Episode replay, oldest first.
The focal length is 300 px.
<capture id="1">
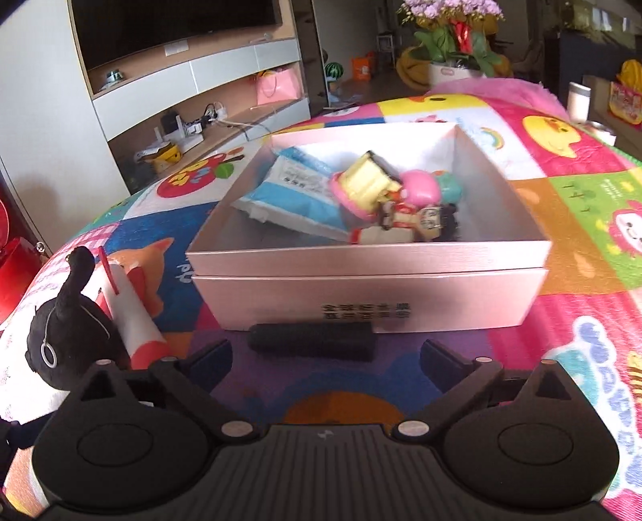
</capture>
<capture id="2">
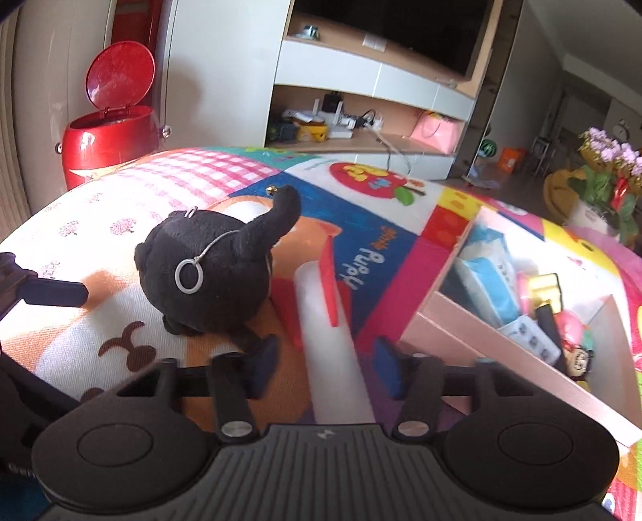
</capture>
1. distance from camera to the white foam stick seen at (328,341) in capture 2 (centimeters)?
15.8
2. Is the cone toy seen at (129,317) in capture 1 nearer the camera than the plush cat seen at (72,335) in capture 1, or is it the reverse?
plush cat
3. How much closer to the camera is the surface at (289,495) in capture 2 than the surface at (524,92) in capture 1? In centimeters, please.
45.1
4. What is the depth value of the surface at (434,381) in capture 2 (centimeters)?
7.5
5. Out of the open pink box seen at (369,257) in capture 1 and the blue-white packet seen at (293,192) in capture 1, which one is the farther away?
blue-white packet
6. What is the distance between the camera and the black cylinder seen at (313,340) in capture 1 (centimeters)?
16.4
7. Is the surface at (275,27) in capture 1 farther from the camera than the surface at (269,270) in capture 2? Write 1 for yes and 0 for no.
1
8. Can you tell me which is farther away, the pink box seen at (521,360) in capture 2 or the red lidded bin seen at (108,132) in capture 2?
red lidded bin
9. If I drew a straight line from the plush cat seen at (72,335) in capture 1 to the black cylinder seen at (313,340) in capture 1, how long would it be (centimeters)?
15.9
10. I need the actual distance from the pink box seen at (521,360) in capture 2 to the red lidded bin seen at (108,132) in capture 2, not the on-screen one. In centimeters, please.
69.1
